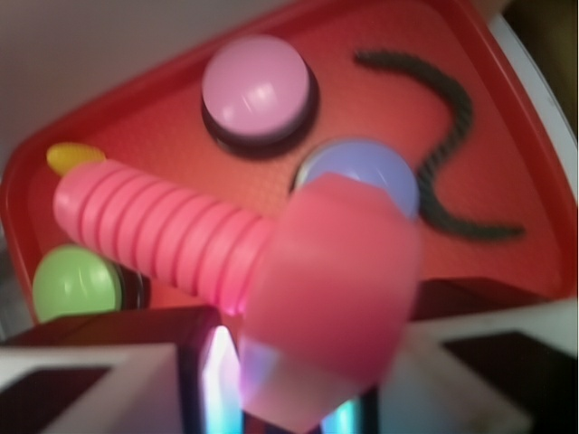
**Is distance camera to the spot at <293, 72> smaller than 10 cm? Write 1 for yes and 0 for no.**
0

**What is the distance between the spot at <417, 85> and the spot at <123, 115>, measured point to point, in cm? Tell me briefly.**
Measured point to point, the spot at <417, 85> and the spot at <123, 115> are 22.8 cm apart.

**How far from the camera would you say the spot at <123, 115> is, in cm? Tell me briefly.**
The range from the camera to the spot at <123, 115> is 23.3 cm.

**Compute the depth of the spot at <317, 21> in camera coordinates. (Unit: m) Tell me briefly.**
The depth of the spot at <317, 21> is 0.221 m.

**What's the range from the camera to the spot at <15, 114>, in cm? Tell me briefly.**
Looking through the camera, the spot at <15, 114> is about 20.8 cm away.

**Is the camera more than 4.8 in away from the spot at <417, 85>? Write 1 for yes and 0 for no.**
1

